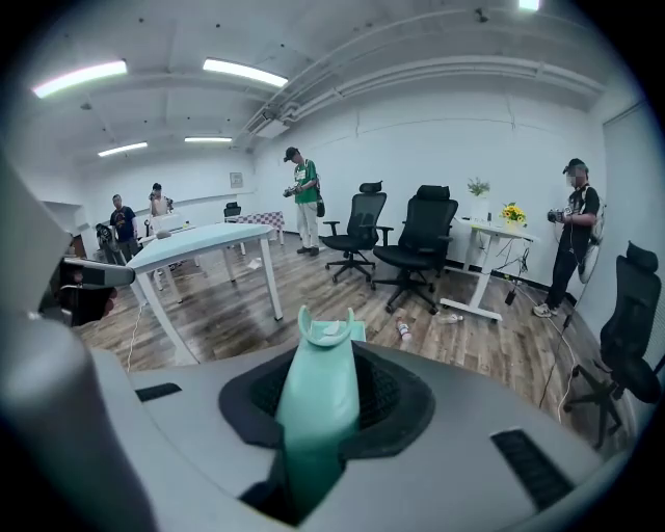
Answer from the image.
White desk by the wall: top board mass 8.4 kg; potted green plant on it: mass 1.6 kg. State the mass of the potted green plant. 1.6 kg
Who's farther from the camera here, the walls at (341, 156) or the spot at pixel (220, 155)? spot at pixel (220, 155)
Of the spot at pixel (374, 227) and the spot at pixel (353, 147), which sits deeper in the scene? spot at pixel (353, 147)
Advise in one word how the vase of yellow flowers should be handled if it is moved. Gently
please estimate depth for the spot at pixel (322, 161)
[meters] 2.93
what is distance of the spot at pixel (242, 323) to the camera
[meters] 1.15
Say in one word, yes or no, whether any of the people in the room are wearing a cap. Yes
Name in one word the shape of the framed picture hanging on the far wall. Rectangular
